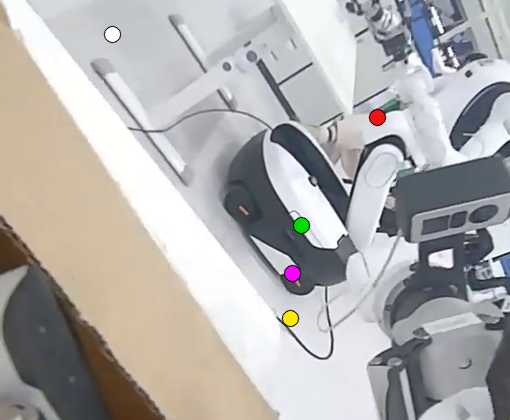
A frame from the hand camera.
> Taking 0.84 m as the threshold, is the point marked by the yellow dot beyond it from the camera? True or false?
true
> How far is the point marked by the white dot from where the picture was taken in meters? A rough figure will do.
around 1.8 m
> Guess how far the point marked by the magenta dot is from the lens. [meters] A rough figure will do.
around 2.0 m
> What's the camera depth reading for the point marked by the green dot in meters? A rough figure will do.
around 1.8 m
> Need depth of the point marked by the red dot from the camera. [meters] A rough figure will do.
around 1.9 m
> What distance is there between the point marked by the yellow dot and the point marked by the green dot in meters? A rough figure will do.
around 0.4 m
